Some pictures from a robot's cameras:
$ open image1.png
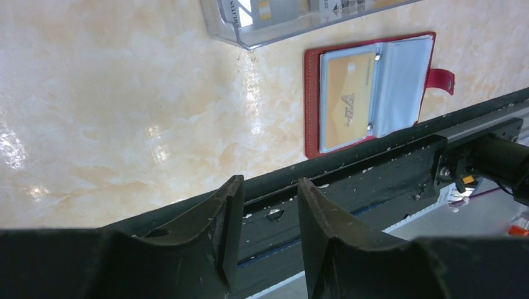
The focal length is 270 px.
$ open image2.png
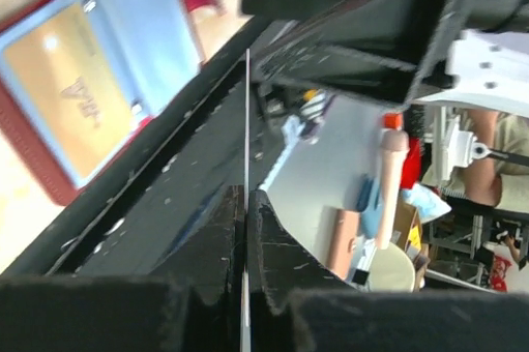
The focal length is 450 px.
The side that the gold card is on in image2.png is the left.
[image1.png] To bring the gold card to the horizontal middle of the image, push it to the left.
